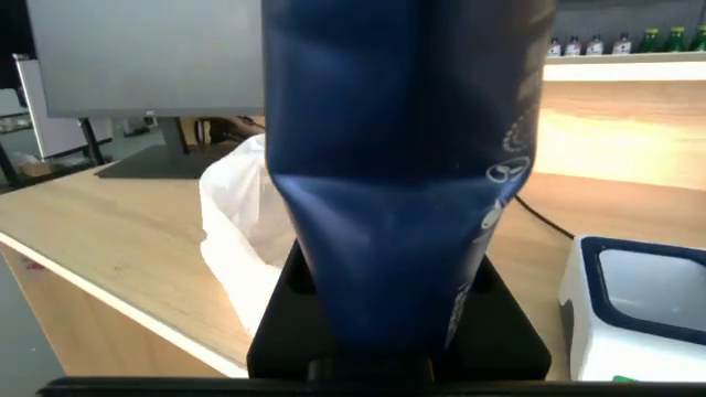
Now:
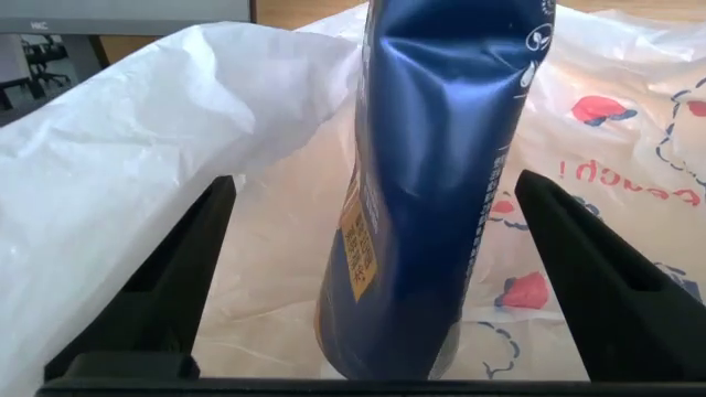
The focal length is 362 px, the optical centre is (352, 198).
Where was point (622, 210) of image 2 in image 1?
hidden
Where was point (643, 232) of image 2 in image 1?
hidden
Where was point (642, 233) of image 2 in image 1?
hidden
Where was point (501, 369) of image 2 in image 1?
hidden
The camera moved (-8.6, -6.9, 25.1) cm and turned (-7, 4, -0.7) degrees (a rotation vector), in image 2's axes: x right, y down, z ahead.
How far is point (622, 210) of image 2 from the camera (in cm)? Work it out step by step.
Match in image 1: hidden, so can't triangulate
Estimated depth ≈ 18.1 cm
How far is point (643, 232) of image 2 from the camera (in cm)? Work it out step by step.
Match in image 1: hidden, so can't triangulate
Estimated depth ≈ 17.7 cm
